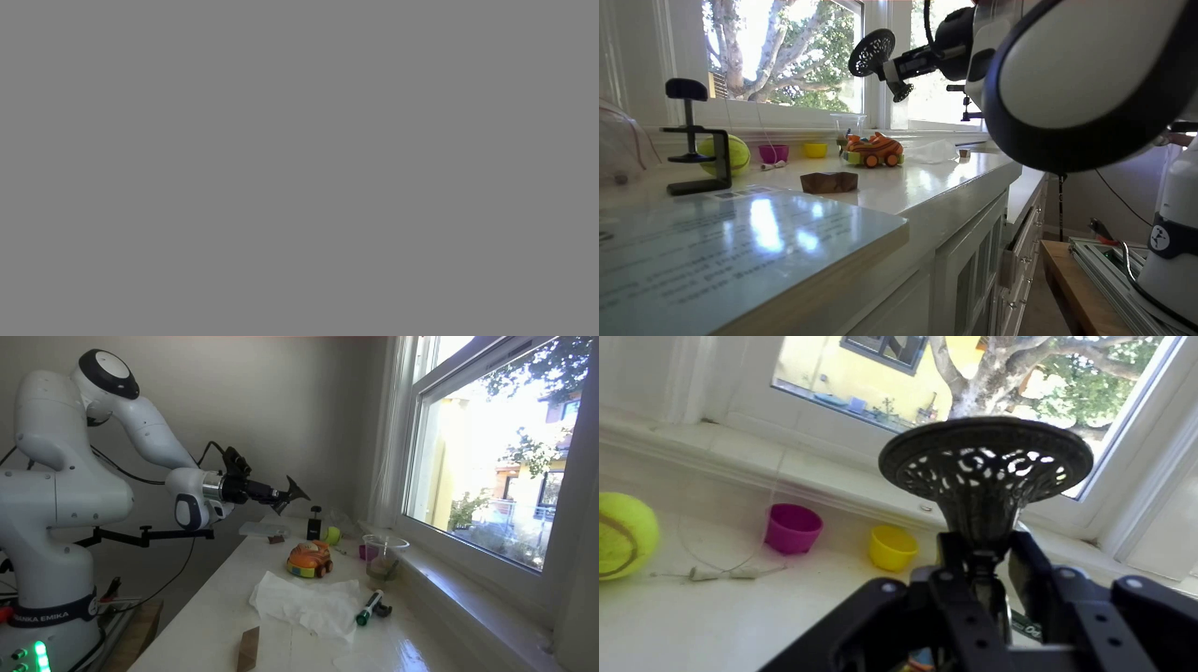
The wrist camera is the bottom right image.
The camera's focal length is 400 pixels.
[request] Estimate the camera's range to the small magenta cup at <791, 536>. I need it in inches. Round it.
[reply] 16
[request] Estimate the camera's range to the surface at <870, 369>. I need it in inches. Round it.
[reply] 21
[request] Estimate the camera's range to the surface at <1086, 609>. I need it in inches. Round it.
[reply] 4
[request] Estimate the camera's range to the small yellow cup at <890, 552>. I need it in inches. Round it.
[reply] 18
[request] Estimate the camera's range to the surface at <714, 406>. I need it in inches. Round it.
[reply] 18
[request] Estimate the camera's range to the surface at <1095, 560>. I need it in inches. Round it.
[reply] 23
